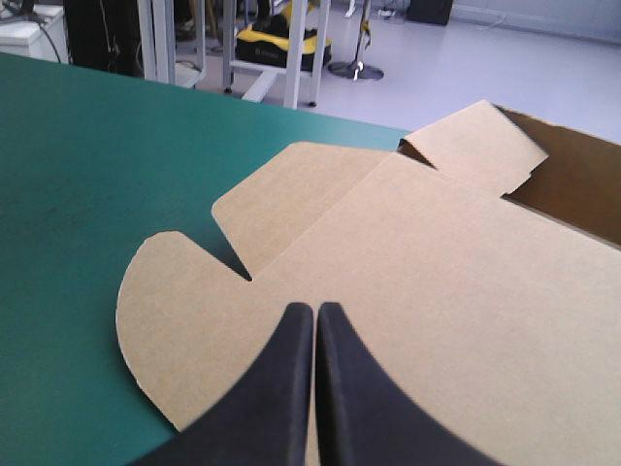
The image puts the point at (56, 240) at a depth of 42.9 cm.
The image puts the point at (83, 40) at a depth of 138.0 cm.
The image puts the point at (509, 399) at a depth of 28.2 cm.
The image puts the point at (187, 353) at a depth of 32.8 cm.
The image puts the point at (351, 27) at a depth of 411.3 cm.
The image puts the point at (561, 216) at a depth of 56.2 cm.
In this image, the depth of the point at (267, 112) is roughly 73.9 cm.
